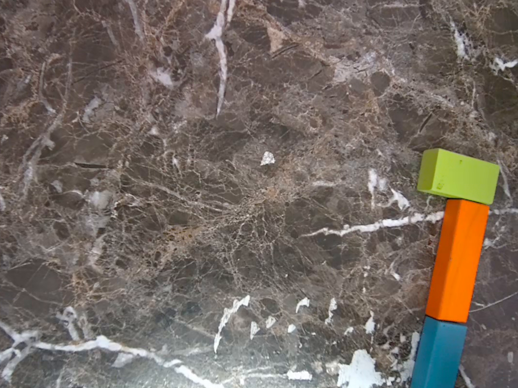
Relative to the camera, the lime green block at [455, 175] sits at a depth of 0.25 meters.
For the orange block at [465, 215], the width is 0.03 meters.
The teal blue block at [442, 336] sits 0.26 meters from the camera.
